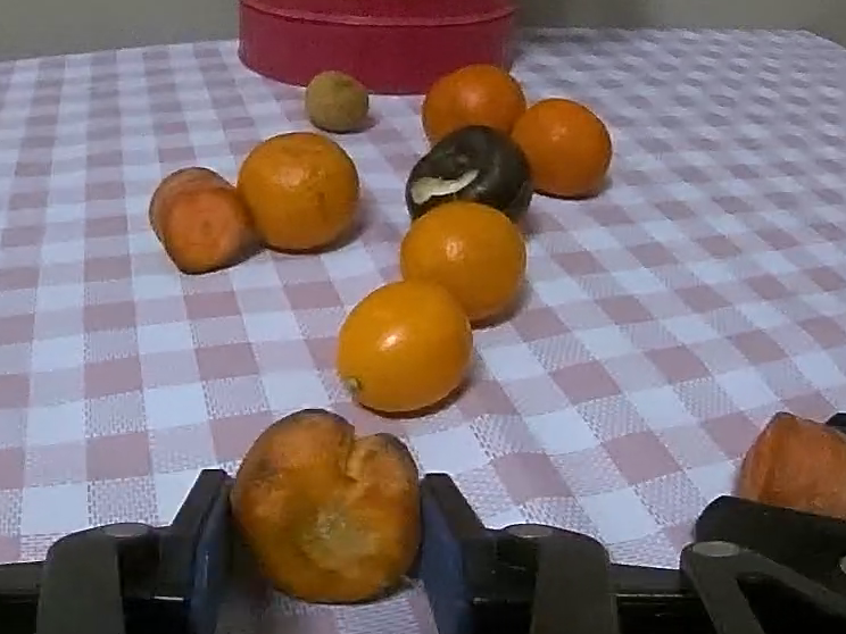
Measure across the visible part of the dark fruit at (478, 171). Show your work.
Real span ≈ 3.9 cm
Edges: (409, 173), (527, 171)
Span in the image = sqrt((527 - 409)^2 + (173 - 171)^2) = 118 px
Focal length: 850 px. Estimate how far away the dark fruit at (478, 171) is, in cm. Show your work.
Distance from the camera = focal length * real span / span in the image = 850 * 3.9 / 118 = 28.1 cm
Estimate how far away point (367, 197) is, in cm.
30.7
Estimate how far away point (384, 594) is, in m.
0.155
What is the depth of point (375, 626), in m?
0.149
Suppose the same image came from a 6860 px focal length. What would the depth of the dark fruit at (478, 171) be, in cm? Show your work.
Distance from the camera = focal length * real span / span in the image = 6860 * 3.9 / 118 = 226.7 cm
